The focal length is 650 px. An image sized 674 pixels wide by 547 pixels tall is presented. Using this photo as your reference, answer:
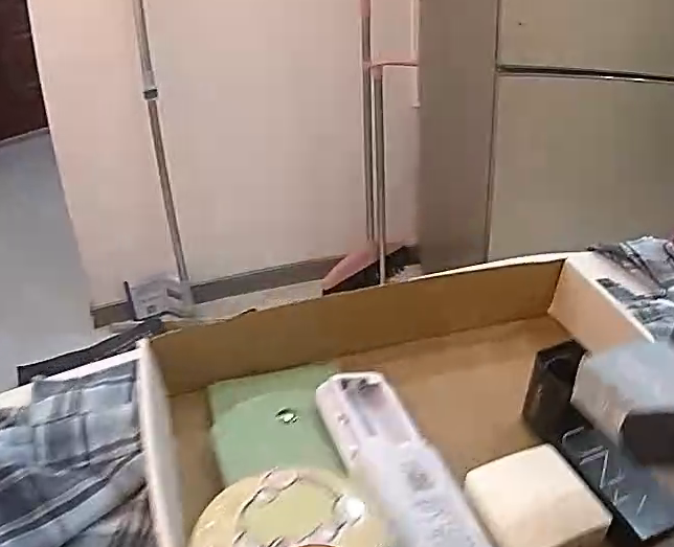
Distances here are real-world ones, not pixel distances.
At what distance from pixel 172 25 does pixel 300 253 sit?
73.4cm

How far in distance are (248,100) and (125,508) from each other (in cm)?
142.7

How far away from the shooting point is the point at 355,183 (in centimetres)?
175.8

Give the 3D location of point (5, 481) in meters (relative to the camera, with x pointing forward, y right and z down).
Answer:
(0.264, -0.159, 0.088)

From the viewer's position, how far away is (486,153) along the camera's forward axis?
1346 mm

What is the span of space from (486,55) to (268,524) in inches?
48.44

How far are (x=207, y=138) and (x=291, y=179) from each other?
251mm

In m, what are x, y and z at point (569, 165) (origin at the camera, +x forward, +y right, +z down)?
(1.348, 0.498, -0.258)

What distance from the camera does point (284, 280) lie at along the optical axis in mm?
1842

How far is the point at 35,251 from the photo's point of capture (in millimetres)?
2273

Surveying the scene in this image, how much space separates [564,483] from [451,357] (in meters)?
0.11

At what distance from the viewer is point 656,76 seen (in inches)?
50.18

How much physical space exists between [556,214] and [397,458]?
125.8cm

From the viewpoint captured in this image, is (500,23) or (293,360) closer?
(293,360)

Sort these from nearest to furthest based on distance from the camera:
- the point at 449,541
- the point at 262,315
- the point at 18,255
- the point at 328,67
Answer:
1. the point at 449,541
2. the point at 262,315
3. the point at 328,67
4. the point at 18,255

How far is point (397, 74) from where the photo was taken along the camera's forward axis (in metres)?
1.64

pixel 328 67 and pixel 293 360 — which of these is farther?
pixel 328 67

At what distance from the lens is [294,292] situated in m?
1.80

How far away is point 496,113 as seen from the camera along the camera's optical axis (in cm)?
126.5

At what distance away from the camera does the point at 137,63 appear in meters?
1.47

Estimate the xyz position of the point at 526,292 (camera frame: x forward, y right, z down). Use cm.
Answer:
(36.2, 10.9, 0.8)

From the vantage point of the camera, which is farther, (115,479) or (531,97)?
(531,97)

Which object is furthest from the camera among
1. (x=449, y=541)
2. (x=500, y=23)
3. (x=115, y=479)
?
(x=500, y=23)
